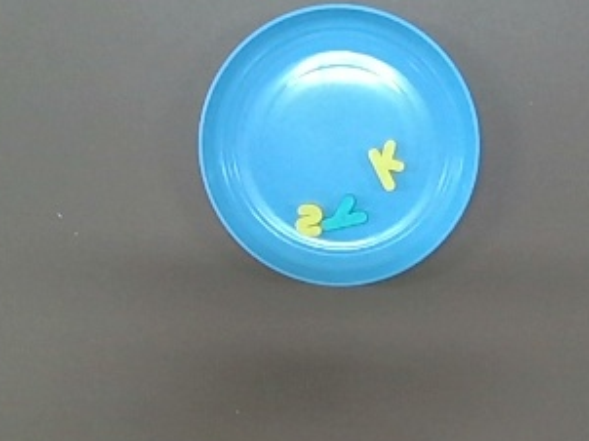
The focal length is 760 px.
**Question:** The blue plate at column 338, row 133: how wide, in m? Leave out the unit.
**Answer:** 0.196

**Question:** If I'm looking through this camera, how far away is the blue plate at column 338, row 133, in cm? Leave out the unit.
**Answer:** 54.8

